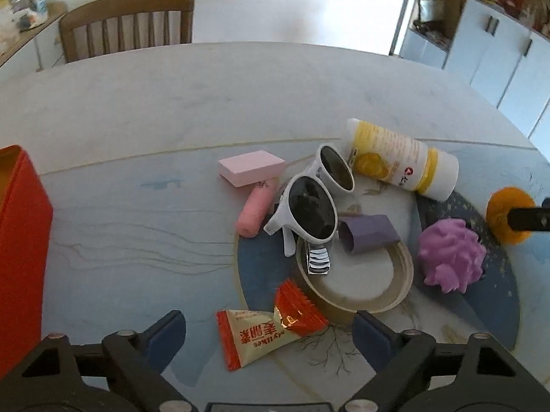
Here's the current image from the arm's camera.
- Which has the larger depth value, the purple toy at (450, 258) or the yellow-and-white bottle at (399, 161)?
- Probably the yellow-and-white bottle.
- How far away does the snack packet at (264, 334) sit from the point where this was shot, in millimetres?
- Approximately 163 millimetres.
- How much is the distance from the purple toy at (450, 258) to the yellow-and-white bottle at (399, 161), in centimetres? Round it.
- Straight line: 10 centimetres.
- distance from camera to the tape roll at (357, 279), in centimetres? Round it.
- I'd say 18 centimetres.
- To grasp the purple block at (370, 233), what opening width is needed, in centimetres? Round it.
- Around 2 centimetres, I'd say.
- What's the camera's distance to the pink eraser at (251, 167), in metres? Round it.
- 0.23 metres from the camera.
